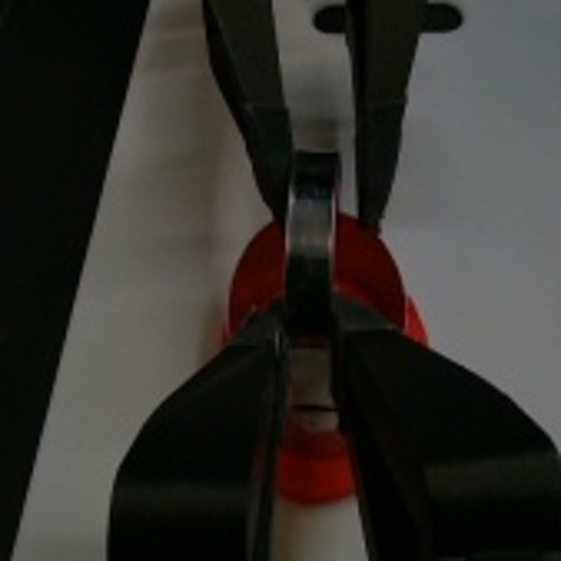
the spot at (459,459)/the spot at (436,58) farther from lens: the spot at (436,58)
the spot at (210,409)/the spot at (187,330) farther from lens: the spot at (187,330)
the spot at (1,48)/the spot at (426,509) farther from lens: the spot at (1,48)
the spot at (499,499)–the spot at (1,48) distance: 13.3 in
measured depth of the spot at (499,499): 2.8 in
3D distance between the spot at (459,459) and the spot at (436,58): 9.8 in
